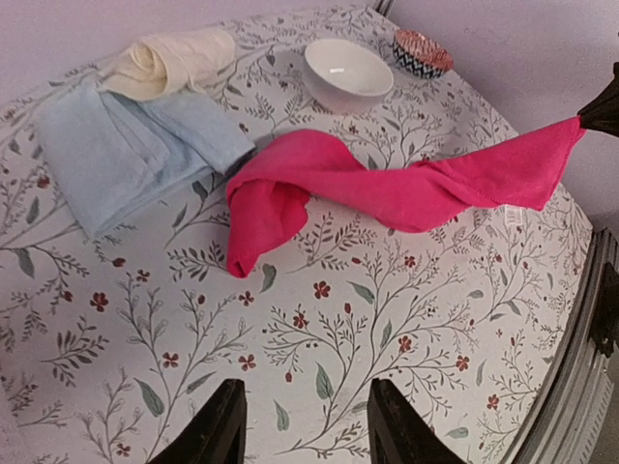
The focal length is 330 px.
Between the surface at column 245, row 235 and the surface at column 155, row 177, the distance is 4.2 inches.
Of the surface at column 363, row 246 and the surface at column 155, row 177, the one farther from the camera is the surface at column 363, row 246.
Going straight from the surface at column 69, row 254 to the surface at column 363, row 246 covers 11.2 inches.
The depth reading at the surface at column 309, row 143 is 12.3 inches.
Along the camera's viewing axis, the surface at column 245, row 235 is 10.3 inches out.
